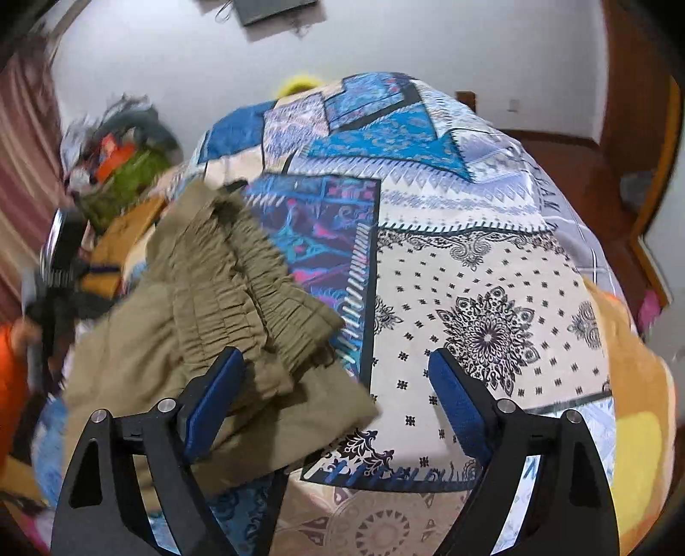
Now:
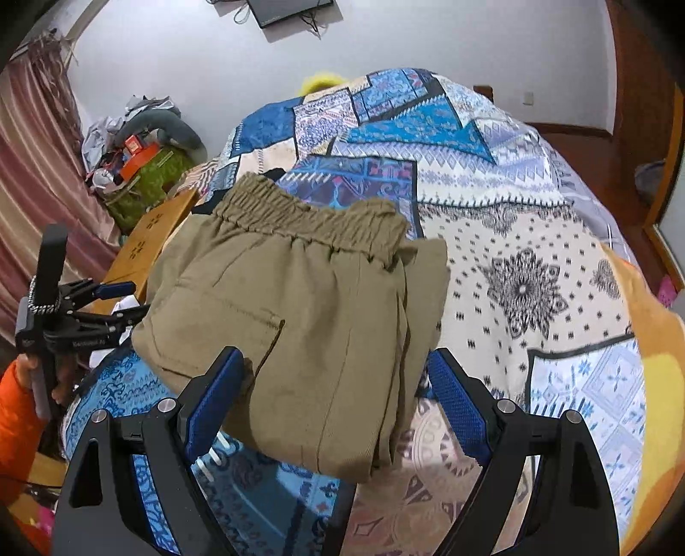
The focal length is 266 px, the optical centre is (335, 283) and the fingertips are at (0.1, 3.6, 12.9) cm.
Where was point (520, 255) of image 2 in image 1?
[490, 296]
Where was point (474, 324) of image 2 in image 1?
[420, 391]
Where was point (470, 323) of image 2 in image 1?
[416, 389]
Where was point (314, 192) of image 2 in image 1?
[266, 217]
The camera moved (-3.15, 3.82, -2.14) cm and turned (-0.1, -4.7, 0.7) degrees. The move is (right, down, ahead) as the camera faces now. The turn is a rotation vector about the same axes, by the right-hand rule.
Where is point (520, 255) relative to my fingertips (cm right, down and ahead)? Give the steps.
Same point in image 1: (490, 296)
Lens distortion: too large to triangulate
Estimated depth ≈ 22.4 cm
Right of the camera ≈ 19.2 cm
Down from the camera ≈ -2.9 cm
From the fingertips = (right, down, depth) − fingertips = (19.2, -2.9, 22.4) − (0.1, 3.6, 12.9) = (19.1, -6.5, 9.5) cm
Between the fingers? no
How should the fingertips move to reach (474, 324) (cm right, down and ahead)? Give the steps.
Same point in image 1: (420, 391)
Lens distortion: too large to triangulate
Estimated depth ≈ 16.4 cm
Right of the camera ≈ 9.6 cm
Down from the camera ≈ 2.9 cm
From the fingertips = (right, down, depth) − fingertips = (9.6, 2.9, 16.4) − (0.1, 3.6, 12.9) = (9.5, -0.7, 3.5) cm
Between the fingers? no
